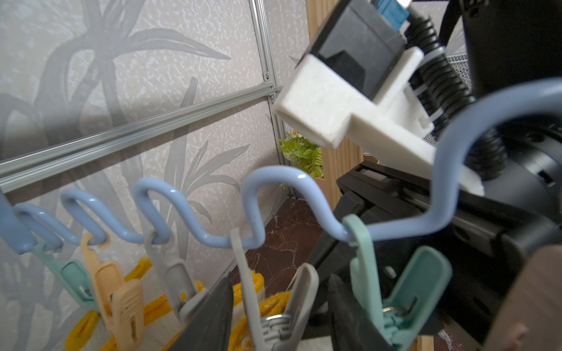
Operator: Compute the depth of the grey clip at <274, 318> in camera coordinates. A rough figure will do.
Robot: around 10 cm
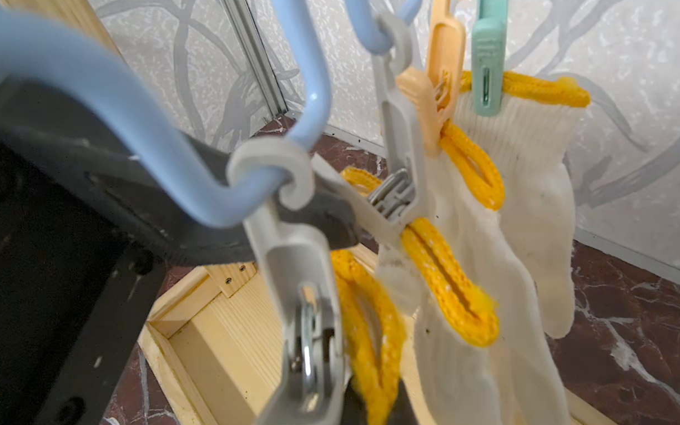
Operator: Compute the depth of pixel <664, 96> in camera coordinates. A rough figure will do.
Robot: around 31 cm
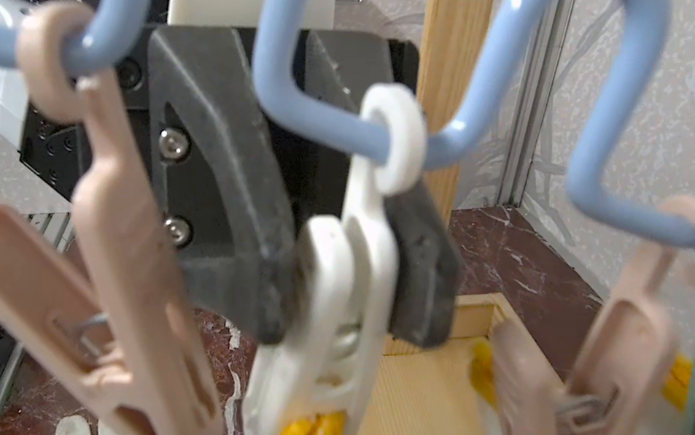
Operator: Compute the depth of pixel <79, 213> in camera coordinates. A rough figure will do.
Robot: around 7 cm
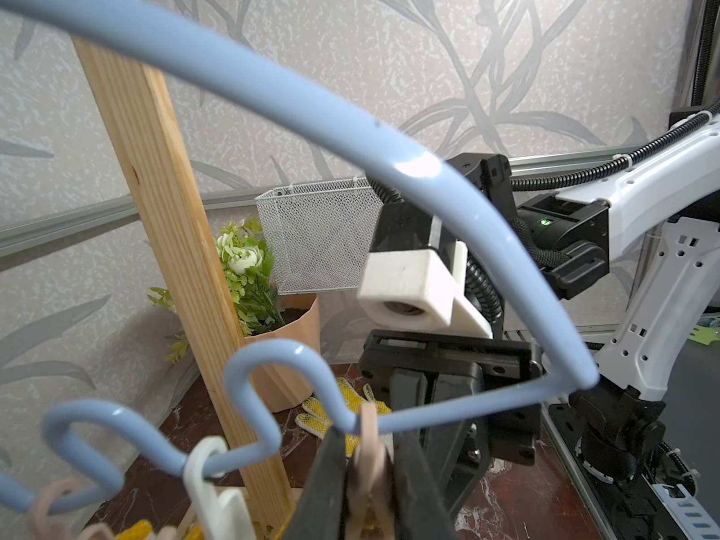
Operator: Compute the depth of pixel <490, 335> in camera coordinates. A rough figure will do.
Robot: around 17 cm
